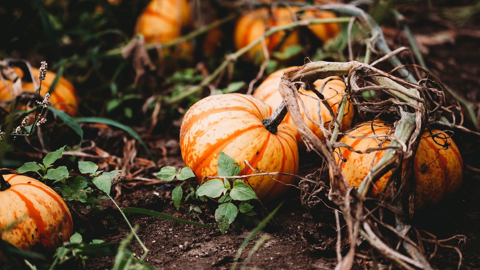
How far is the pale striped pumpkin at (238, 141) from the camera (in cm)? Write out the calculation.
Edges: (179, 146), (298, 147)
True size ≈ 11.8 cm
Size in the image = √((298 - 179)² + (147 - 146)²) = 119 px
Focal length ≈ 1040 px
Distance = focal length × true size / size in the image = 1040 × 11.8 / 119 = 103.1 cm
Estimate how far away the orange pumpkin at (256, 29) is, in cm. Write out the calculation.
Edges: (233, 35), (298, 35)
True size ≈ 8.5 cm
Size in the image = 298 - 233 = 65 px
Distance = focal length × true size / size in the image = 1040 × 8.5 / 65 = 136.0 cm
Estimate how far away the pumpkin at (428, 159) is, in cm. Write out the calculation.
Edges: (333, 154), (462, 175)
True size ≈ 12.7 cm
Size in the image = √((462 - 333)² + (175 - 154)²) = 131 px
Distance = focal length × true size / size in the image = 1040 × 12.7 / 131 = 100.8 cm
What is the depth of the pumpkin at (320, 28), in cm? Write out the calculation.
Edges: (306, 10), (333, 38)
True size ≈ 5.1 cm
Size in the image = √((333 - 306)² + (38 - 10)²) = 39 px
Distance = focal length × true size / size in the image = 1040 × 5.1 / 39 = 136.0 cm
